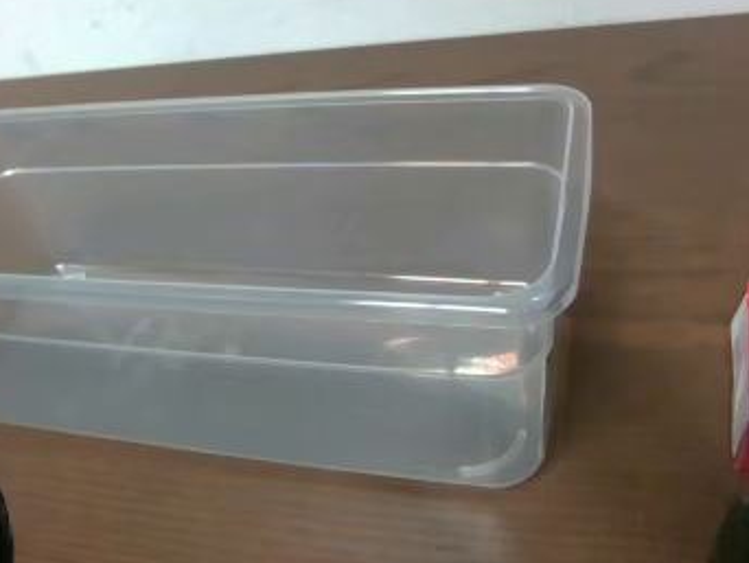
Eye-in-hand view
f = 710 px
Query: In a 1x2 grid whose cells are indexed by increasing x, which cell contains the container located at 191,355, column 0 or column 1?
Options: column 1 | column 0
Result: column 0
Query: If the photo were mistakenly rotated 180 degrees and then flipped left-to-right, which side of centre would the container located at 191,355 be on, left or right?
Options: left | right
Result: left
